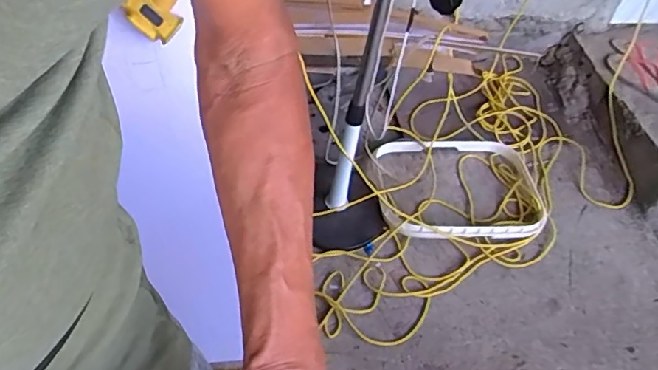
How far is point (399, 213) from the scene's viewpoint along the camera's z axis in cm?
139.2

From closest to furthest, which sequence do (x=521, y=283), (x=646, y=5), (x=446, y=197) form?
1. (x=521, y=283)
2. (x=446, y=197)
3. (x=646, y=5)

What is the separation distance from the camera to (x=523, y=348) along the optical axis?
128.5 centimetres

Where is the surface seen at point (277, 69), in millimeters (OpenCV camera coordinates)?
(-35, -76, 352)

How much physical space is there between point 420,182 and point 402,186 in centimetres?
5.8

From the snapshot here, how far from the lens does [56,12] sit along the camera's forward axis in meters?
0.189

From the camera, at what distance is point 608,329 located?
4.384ft

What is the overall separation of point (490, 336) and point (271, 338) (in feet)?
3.549

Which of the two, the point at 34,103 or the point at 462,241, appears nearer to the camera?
the point at 34,103

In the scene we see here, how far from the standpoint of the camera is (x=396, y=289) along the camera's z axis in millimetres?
1341

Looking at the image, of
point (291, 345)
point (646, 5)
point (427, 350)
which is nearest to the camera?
point (291, 345)

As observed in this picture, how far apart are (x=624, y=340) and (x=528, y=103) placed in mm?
793

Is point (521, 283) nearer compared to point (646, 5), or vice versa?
point (521, 283)

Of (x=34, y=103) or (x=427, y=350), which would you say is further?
(x=427, y=350)

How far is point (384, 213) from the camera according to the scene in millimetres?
1430

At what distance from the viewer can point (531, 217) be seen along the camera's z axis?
1.506 m

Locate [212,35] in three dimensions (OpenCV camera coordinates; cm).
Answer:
(-7.7, -9.7, 34.3)

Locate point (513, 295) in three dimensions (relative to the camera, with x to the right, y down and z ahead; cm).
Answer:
(44.8, 27.2, 136.8)

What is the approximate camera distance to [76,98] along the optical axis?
245 millimetres

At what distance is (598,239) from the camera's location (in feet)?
4.987

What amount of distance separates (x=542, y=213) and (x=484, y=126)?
0.335m

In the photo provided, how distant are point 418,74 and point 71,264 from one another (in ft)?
4.062

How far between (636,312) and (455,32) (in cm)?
84.3
